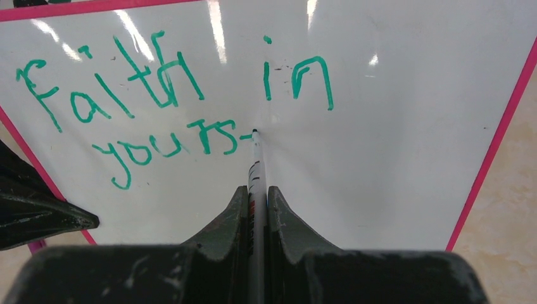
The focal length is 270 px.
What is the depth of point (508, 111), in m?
0.171
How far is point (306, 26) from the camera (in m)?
0.149
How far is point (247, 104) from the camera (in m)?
0.178
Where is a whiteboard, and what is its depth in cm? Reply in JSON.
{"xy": [388, 74], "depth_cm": 16.2}
